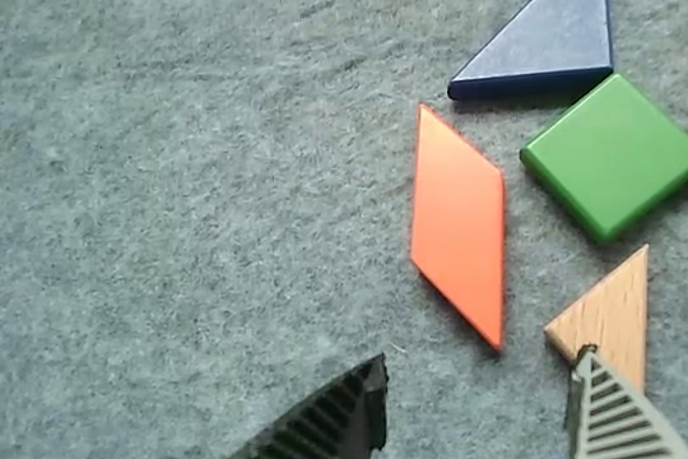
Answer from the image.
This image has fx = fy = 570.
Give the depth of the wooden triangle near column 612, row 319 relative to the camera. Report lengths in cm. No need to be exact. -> The wooden triangle near column 612, row 319 sits about 15 cm away.
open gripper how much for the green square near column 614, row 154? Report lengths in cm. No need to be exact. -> Close to 4 cm.
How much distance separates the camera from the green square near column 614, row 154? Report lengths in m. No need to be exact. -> I'd say 0.15 m.
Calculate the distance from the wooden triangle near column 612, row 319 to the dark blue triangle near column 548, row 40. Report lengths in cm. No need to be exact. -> That's roughly 8 cm.
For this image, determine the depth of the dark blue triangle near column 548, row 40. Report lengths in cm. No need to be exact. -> Estimated at 17 cm.
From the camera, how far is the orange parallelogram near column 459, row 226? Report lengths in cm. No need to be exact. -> Around 16 cm.
